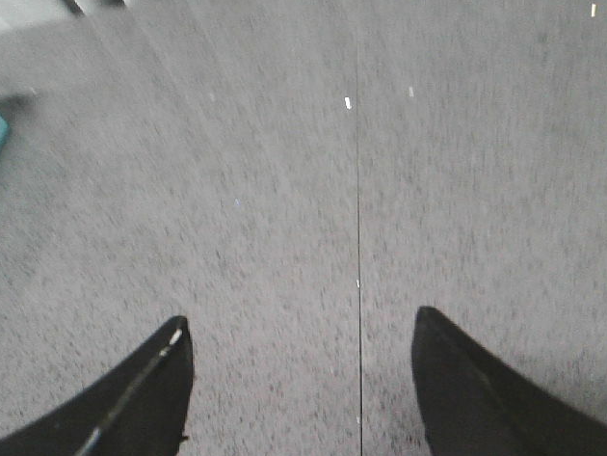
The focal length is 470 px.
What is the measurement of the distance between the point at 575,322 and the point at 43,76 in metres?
0.64

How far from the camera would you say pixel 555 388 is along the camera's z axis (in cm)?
29.2

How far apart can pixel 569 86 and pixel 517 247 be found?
16.4cm

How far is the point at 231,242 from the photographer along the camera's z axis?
405 mm

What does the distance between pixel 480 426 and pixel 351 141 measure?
37.1cm

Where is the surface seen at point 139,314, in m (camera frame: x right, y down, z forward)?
(-0.134, 0.071, 0.390)

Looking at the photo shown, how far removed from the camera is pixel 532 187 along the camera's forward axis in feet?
1.20

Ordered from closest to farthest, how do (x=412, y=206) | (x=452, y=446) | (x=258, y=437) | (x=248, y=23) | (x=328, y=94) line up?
(x=452, y=446), (x=258, y=437), (x=412, y=206), (x=328, y=94), (x=248, y=23)

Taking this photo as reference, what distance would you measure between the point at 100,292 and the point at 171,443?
1.144 ft

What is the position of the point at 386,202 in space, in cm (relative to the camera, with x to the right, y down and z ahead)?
(6.8, -2.1, 38.9)

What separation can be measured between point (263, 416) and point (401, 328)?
111mm

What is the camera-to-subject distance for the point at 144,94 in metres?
0.54

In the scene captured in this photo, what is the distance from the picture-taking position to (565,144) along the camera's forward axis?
377 millimetres

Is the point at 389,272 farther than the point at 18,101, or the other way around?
the point at 18,101

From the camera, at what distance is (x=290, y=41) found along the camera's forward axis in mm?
526

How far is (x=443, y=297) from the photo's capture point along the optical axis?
0.34 m

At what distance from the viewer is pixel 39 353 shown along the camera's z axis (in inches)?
15.52

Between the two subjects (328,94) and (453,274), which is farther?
(328,94)

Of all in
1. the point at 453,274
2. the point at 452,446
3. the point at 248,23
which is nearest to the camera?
the point at 452,446

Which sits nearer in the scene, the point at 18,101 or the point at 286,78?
the point at 286,78

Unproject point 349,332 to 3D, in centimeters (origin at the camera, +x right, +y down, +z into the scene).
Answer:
(3.3, 7.4, 34.0)

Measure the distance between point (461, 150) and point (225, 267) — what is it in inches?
8.63

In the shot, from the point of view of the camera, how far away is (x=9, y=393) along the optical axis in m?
0.38
